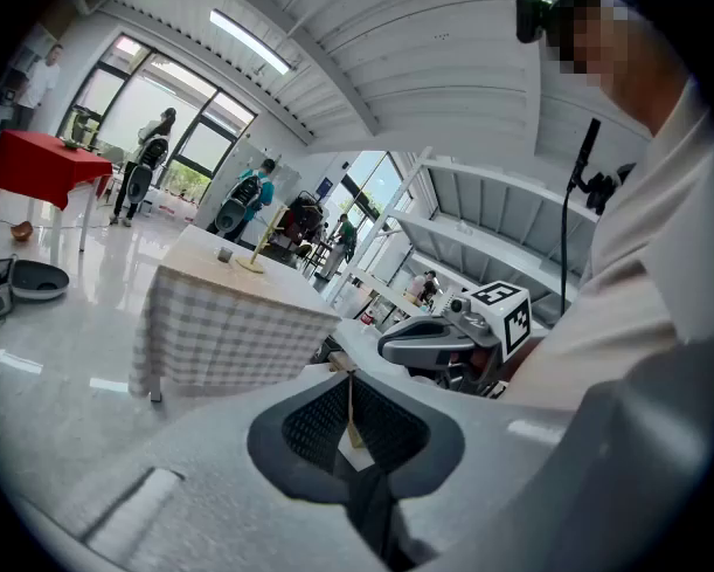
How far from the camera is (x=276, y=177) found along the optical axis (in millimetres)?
2938

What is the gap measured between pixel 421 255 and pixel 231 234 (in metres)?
2.52

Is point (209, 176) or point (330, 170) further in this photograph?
point (330, 170)

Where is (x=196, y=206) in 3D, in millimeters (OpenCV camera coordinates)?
(-2914, -1456, 2380)

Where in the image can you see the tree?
(256,248)

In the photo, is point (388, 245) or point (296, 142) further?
point (388, 245)

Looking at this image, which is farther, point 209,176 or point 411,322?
point 209,176

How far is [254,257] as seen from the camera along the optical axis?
0.80 meters

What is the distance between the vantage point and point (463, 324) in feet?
0.65

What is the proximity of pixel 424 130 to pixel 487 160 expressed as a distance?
842mm

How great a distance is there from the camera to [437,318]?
226 mm

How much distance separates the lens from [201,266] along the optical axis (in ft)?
1.64

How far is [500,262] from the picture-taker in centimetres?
70.5

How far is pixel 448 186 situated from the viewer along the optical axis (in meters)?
1.07

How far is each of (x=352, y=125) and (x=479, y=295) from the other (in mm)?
3330

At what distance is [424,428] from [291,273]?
1.19 metres

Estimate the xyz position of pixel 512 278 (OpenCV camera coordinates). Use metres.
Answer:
(0.824, -0.037, 0.762)

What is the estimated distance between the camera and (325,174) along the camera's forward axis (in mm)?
3840
